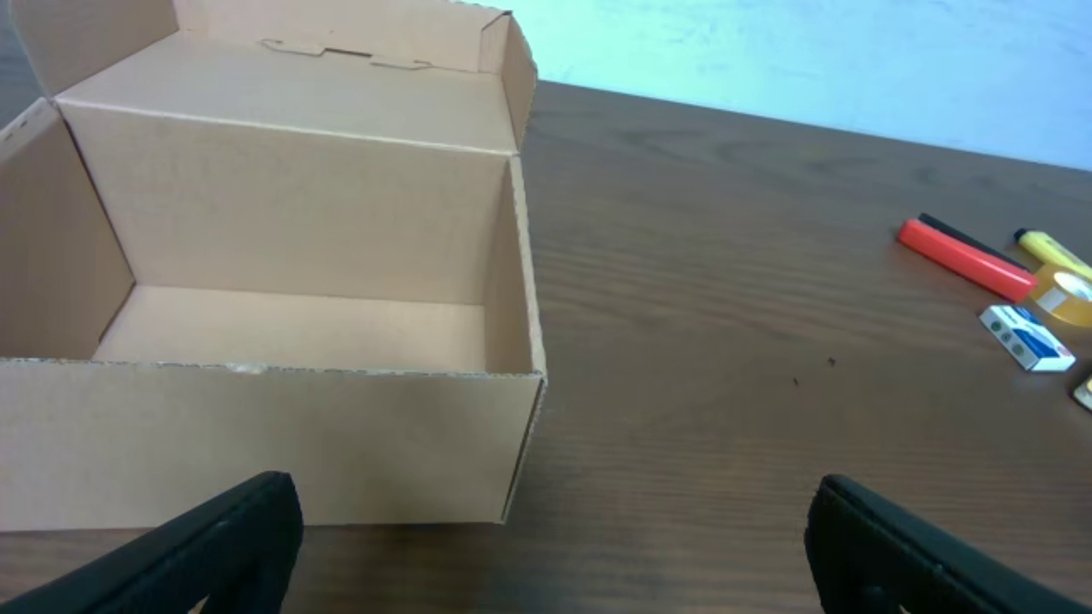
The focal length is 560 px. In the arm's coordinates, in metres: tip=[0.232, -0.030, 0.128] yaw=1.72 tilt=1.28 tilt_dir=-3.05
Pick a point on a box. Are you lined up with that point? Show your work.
Box: at (1014, 324)
Where the gripper would land if it went straight down: below the picture
Gap right in the picture: about 0.362 m
Gap up in the picture: about 0.233 m
Picture right, in the arm's axes = (cos(yaw), sin(yaw)) = (cos(1.72), sin(1.72)) = (-0.149, 0.989)
Picture up, in the arm's axes = (-sin(yaw), cos(yaw)) = (-0.989, -0.149)
Move = gap right * picture right + gap up * picture up = 0.362 * (-0.149, 0.989) + 0.233 * (-0.989, -0.149) = (-0.284, 0.323) m
Target = tip + move = (0.232, -0.030) + (-0.284, 0.323) = (-0.052, 0.293) m
Length of the move = sqrt((-0.284)^2 + 0.323^2) = 0.430 m
Lined up (within 0.02 m)? 0.430 >= 0.02, so no
